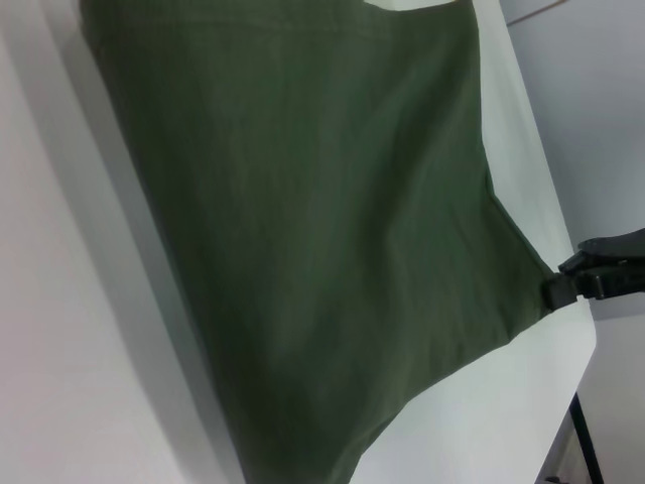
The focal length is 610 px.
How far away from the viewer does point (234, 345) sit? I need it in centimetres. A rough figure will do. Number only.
22
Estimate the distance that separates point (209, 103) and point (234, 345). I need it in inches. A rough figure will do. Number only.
3
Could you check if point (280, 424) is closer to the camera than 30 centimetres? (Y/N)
Y.
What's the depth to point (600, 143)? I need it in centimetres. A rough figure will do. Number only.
71
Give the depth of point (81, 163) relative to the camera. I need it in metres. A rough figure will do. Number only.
0.22
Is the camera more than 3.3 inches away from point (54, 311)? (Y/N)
Y.
